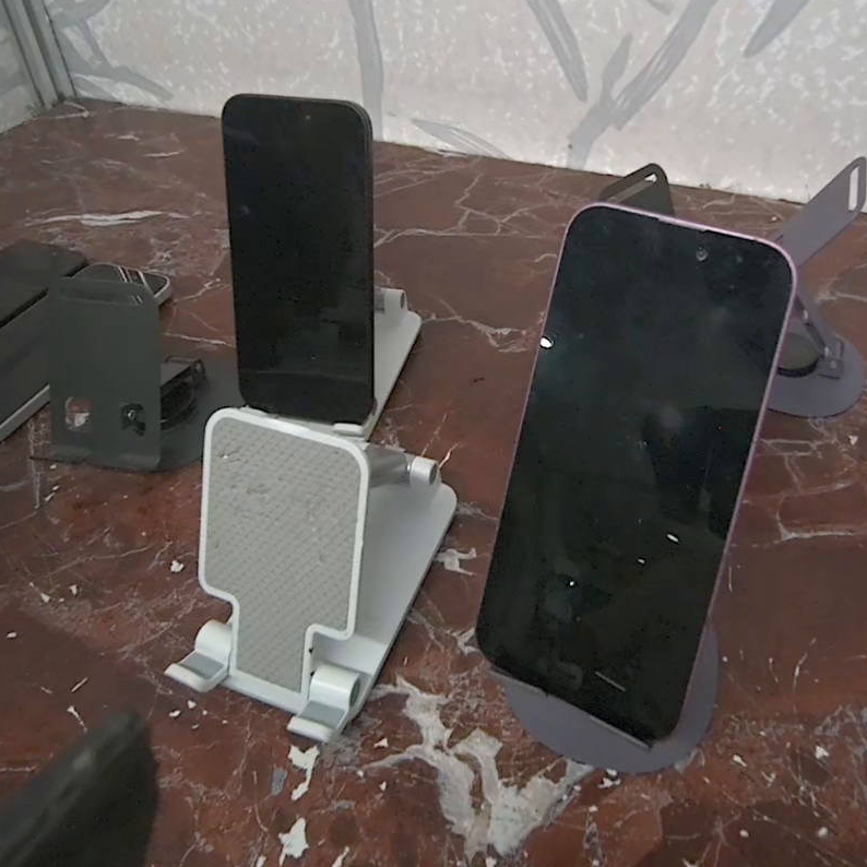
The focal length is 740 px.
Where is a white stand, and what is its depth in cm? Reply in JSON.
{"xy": [331, 511], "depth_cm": 24.9}
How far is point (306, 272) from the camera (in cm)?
35.0
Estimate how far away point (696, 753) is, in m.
0.262
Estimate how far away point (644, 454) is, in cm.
22.2
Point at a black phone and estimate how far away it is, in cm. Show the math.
Pixel: (673, 297)
Endpoints: (573, 705), (688, 223)
Apparent span = √((688 - 573)² + (705 - 223)²) = 496 px
Real span ≈ 14.4 cm
Distance = focal length × real span / apparent span = 740 × 14.4 / 496 = 21.5 cm
